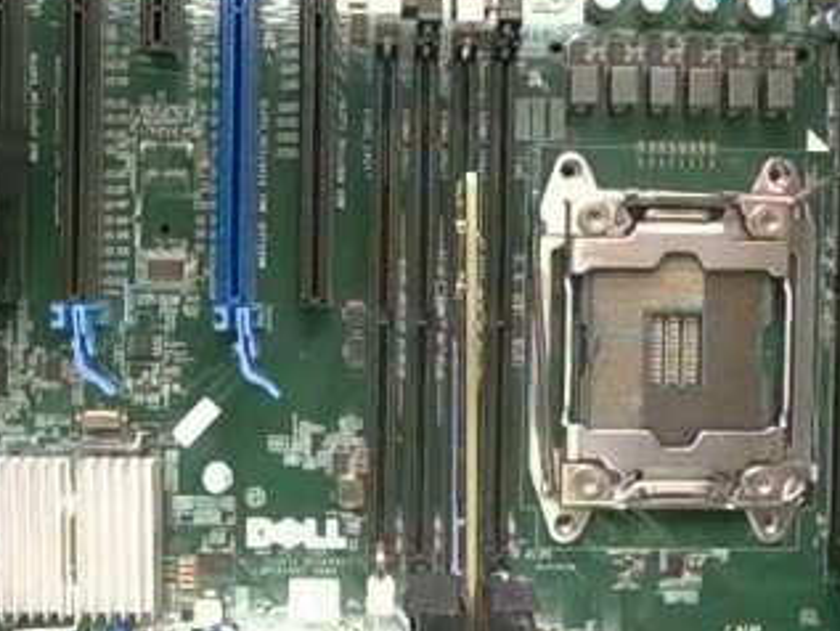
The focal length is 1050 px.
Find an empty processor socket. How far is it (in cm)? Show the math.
Pixel: (674, 343)
Edges: (673, 192), (673, 510)
Size in the image = 510 - 192 = 318 px
True size ~ 8.5 cm
Depth = focal length * true size / size in the image = 1050 * 8.5 / 318 = 28.1 cm
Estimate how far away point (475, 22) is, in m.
0.261
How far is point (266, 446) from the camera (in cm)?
28.0
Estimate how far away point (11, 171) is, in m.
0.257
